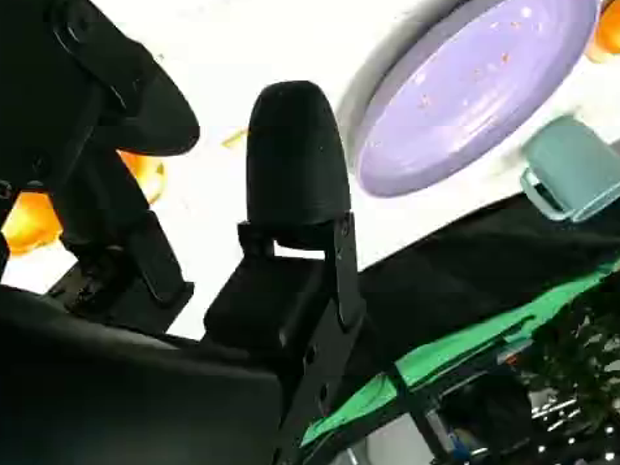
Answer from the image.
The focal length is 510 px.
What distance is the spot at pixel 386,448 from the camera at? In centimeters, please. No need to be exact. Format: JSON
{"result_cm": 178}
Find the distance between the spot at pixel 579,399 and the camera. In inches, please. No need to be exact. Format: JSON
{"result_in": 159}
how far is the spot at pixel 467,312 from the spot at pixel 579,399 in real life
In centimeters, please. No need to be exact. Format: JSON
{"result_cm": 373}
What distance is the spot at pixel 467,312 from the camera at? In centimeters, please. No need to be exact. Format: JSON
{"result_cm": 100}
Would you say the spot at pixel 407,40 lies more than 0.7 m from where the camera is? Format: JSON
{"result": false}
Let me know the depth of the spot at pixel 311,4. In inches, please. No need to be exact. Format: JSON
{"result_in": 10}
